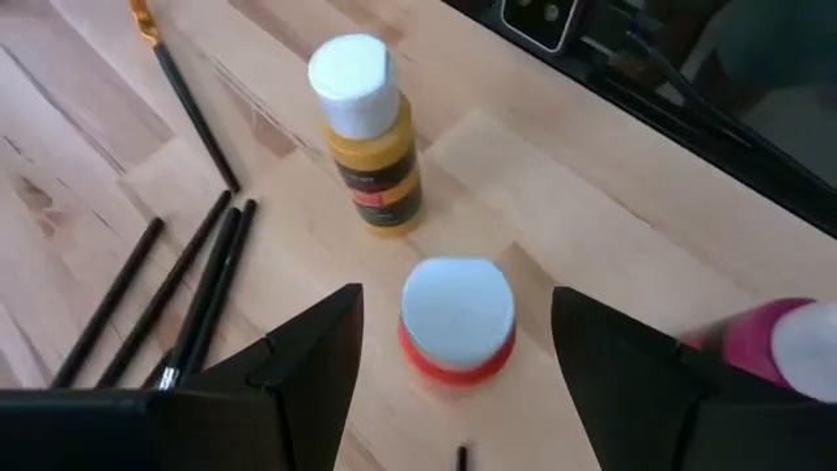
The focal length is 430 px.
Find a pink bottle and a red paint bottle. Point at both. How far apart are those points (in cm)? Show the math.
Pink bottle: pixel (772, 343), depth ≈ 10.8 cm
Red paint bottle: pixel (455, 321), depth ≈ 9.8 cm
Offset in the image plane ≈ 8.3 cm
Depth offset = 10.8 − 9.8 = 1.0 cm
Total distance = √(offset in the image plane² + depth offset²) = √(8.3² + 1.0²) = 8.4 cm
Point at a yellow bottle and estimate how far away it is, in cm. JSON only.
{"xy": [369, 144], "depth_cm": 15.2}
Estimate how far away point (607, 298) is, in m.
0.20
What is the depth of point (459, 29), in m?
0.28
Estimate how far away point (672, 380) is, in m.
0.06
